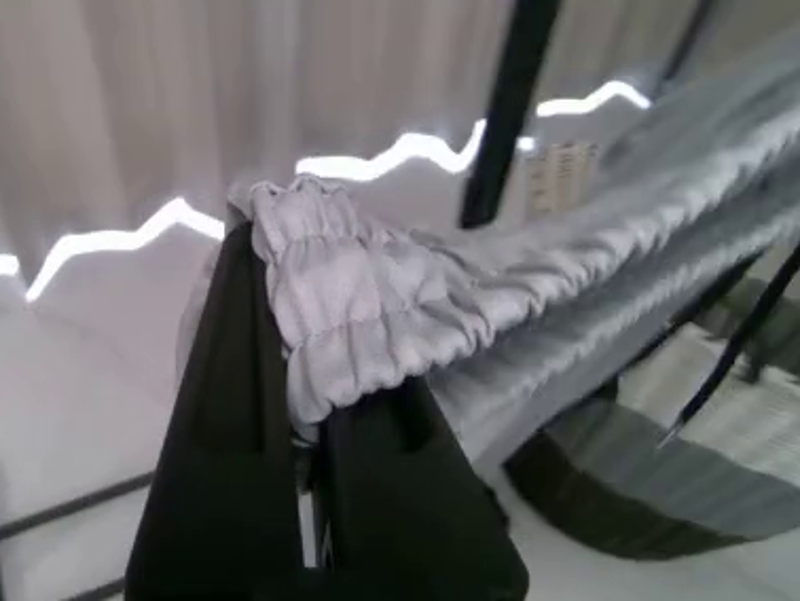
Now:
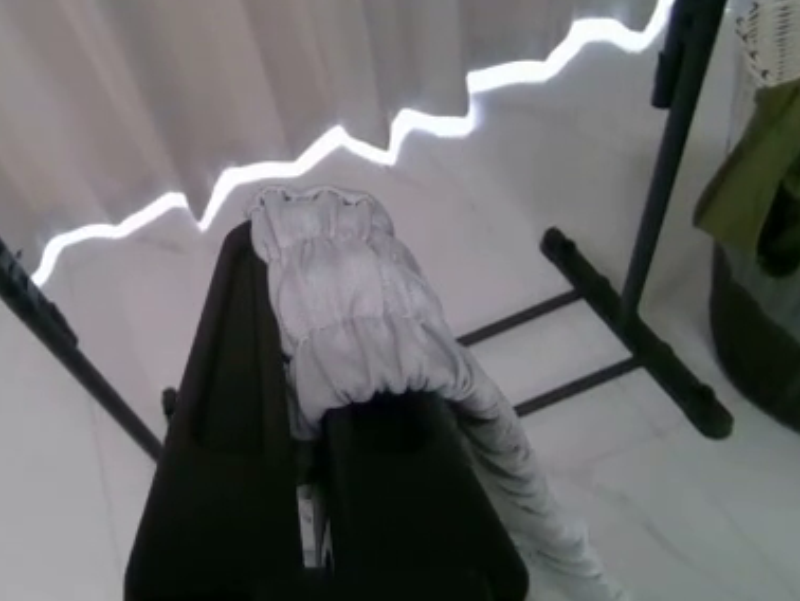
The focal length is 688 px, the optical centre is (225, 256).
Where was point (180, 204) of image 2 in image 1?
[9, 270]
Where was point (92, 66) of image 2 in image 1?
out of view
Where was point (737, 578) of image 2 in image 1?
out of view
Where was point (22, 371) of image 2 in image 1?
out of view
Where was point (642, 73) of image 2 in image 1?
[457, 190]
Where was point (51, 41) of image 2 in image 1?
out of view
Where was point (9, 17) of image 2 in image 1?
out of view
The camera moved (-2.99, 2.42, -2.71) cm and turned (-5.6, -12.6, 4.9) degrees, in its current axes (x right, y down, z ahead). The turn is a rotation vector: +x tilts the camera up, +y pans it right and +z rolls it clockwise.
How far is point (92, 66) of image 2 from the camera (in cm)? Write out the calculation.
In image 1: out of view, so can't triangulate
Depth ≈ 123.3 cm
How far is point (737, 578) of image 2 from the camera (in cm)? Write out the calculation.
In image 1: out of view, so can't triangulate
Depth ≈ 83.2 cm
